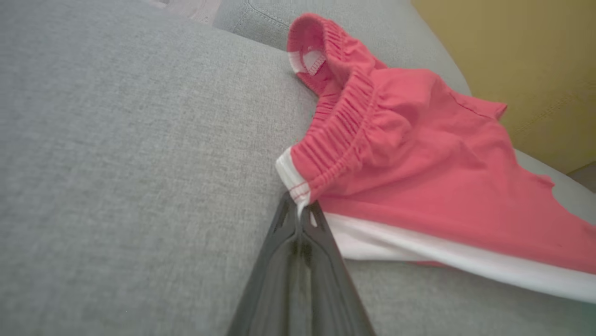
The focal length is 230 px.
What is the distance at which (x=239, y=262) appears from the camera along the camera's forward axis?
0.090 metres

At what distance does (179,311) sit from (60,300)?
0.116 feet

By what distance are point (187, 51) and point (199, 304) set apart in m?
0.160

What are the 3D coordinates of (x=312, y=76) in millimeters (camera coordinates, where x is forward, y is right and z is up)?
(180, 11, 81)

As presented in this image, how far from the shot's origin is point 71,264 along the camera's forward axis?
71mm

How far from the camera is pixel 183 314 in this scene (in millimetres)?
75

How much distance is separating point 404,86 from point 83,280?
6.93 inches

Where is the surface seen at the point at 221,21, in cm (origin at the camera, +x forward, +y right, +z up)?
(36.1, -12.3, 25.4)

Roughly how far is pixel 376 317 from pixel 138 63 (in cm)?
18.6

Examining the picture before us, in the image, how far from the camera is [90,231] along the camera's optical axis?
7.8 cm

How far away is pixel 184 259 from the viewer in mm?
84

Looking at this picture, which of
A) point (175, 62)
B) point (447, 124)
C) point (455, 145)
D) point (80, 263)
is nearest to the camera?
point (80, 263)

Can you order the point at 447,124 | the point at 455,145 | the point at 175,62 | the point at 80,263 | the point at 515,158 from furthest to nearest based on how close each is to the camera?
the point at 515,158, the point at 447,124, the point at 455,145, the point at 175,62, the point at 80,263

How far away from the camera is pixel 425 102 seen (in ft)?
0.431

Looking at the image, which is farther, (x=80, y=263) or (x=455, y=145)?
(x=455, y=145)

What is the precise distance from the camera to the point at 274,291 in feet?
0.199

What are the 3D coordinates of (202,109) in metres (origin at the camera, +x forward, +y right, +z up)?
(0.128, -0.054, 0.039)

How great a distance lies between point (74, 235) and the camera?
0.076 meters

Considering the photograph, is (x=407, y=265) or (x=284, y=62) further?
(x=284, y=62)

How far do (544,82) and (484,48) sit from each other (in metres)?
0.185

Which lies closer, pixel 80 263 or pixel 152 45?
pixel 80 263

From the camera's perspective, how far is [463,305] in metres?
0.119

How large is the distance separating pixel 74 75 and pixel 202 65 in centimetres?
6.9
